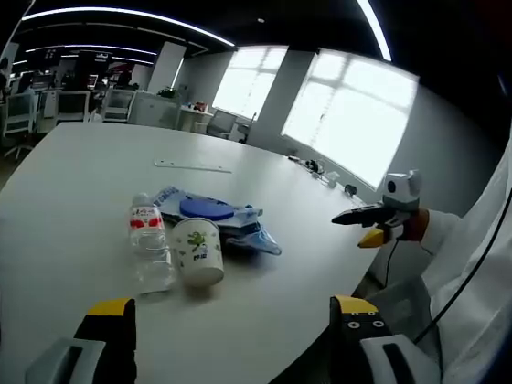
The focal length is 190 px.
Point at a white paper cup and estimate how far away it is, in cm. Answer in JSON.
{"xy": [195, 235], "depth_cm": 25.4}
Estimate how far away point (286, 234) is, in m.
0.471
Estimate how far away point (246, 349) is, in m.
0.195
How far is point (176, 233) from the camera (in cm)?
26.7
